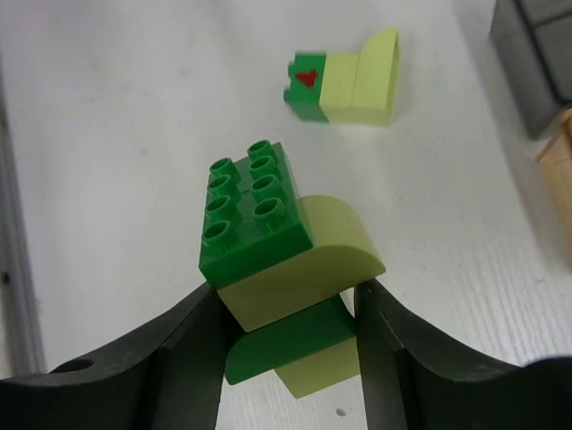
[INFO] the spot at (361, 412) distance to camera: 24.8 cm
[INFO] the spot at (352, 138) distance to camera: 27.1 cm
[INFO] the spot at (555, 324) camera range: 22.3 cm
[INFO] closest between the spot at (278, 319) and the spot at (505, 61): the spot at (278, 319)
[INFO] the spot at (107, 334) depth estimate: 30.8 cm
